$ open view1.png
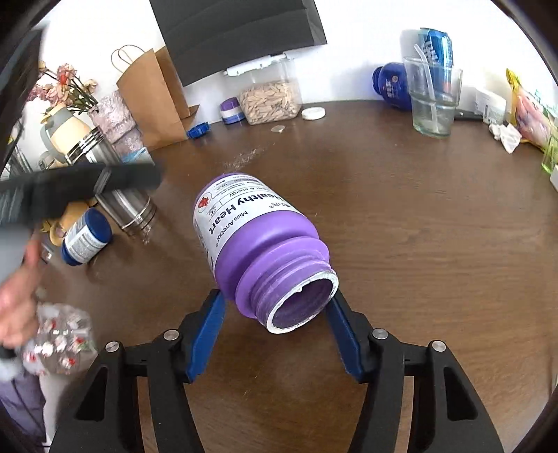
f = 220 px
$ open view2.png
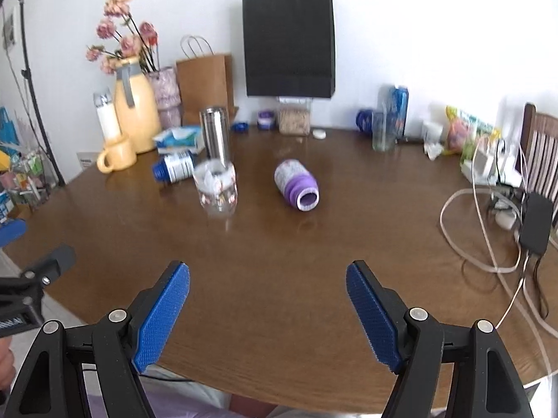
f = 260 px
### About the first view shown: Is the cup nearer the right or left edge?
right

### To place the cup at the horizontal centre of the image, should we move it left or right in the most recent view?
right

